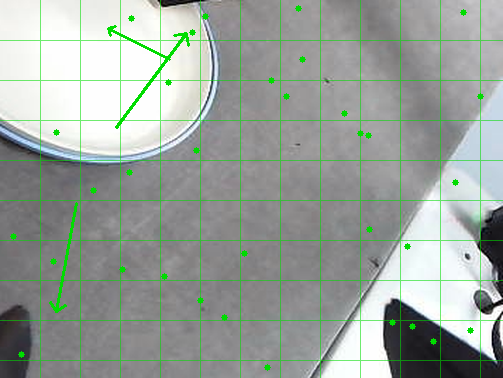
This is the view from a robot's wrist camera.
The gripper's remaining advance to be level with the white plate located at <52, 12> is 13.6 in.
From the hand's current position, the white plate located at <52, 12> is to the left.
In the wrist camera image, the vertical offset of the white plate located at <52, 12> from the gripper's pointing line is 0.7 in up.
